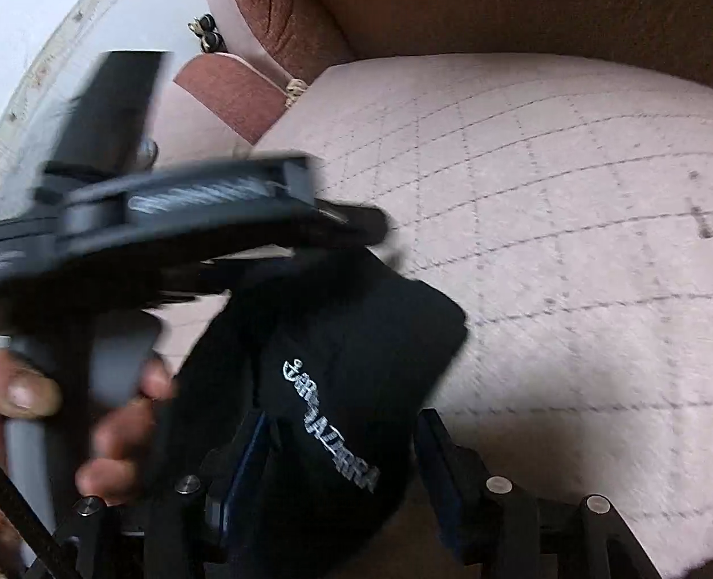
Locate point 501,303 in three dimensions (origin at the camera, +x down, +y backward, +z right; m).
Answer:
(0.005, -0.144, 0.063)

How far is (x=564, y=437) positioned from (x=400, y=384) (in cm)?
7.2

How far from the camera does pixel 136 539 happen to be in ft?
0.178

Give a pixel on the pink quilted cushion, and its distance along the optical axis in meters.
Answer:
(602,251), 0.125 meters

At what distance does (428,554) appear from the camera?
10.5cm

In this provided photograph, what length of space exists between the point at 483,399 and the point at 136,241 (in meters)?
0.137

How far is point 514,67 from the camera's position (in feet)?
0.799

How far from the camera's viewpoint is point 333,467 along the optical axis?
5.41 inches

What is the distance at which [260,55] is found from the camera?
504mm

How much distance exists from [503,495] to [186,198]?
0.412 feet

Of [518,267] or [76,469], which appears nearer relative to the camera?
[76,469]

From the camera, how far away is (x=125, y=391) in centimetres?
11.1

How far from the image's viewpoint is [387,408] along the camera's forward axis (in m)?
0.141

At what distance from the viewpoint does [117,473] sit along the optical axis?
0.320 feet

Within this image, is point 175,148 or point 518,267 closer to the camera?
point 518,267

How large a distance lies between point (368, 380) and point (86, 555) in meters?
0.127

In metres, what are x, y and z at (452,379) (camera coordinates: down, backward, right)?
(0.037, -0.140, 0.041)

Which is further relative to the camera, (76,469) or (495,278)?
(495,278)
